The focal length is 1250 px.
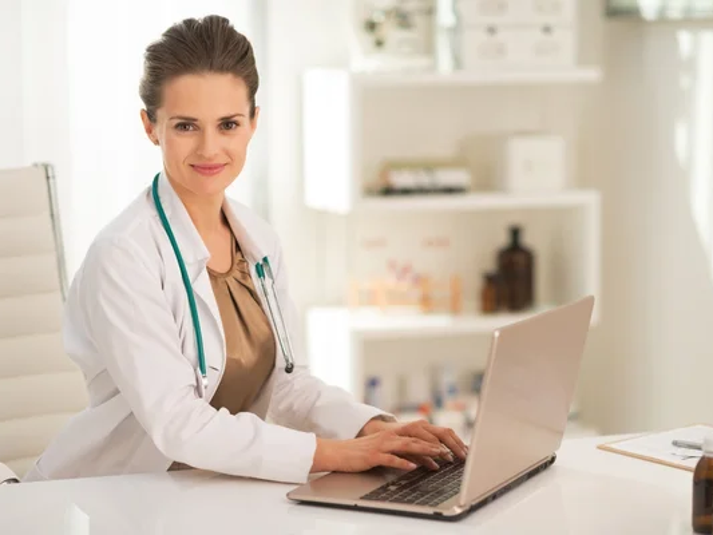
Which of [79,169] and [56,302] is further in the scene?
[79,169]

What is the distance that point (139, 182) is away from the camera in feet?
11.6

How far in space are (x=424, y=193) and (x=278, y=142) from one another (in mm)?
459

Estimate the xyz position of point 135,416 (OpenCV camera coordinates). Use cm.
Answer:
(-34, 23, 192)

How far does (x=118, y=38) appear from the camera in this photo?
3468 mm

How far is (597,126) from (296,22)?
1043 mm

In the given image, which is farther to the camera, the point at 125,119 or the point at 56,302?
the point at 125,119

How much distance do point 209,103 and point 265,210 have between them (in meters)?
1.69

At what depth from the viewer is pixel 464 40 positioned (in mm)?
3578

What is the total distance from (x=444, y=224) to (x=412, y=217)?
11 centimetres

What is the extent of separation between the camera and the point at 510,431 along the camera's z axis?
1668 mm

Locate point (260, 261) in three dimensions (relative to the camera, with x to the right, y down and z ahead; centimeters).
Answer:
(-17, -1, 219)

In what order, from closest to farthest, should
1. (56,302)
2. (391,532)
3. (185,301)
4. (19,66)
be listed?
(391,532)
(185,301)
(56,302)
(19,66)

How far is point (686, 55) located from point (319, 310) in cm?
134

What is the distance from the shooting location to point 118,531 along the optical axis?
5.18 ft

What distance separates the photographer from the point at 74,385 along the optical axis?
2523mm

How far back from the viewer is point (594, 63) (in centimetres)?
399

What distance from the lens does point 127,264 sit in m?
1.90

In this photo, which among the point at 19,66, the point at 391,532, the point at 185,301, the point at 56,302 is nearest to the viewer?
the point at 391,532

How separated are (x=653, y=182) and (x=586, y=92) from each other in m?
0.36

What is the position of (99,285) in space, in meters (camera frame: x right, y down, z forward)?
(-0.39, 0.03, 1.89)

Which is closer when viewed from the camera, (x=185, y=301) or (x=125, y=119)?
(x=185, y=301)

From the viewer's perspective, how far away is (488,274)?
3.80 metres
